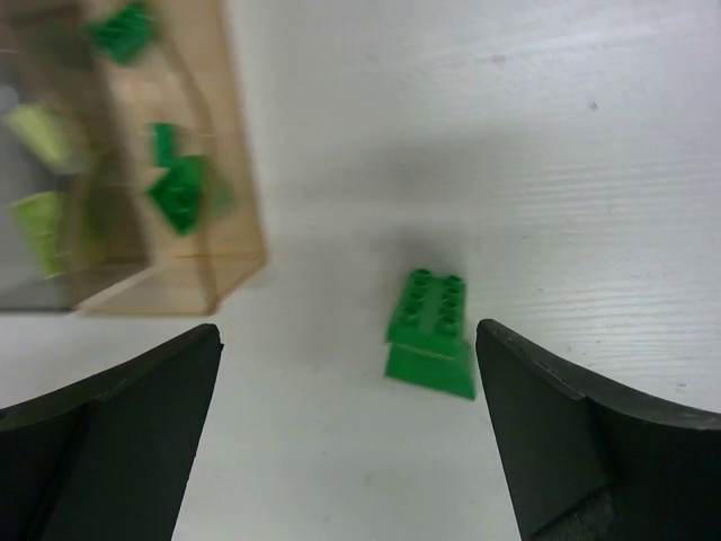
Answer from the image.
Question: How long is the green lego, as best you can tell? Report lengths in millimetres. Use a full sentence.
Answer: In the real world, the longest dimension of the green lego is about 58 mm.

Question: What's the depth of the amber container in this frame? Report lengths in millimetres. Use a full sentence.
Answer: Relative to the camera, the amber container sits at a depth of 246 mm.

Question: Width of the green lego please. Report lengths in millimetres. Use a full sentence.
Answer: The green lego is roughly 32 mm across.

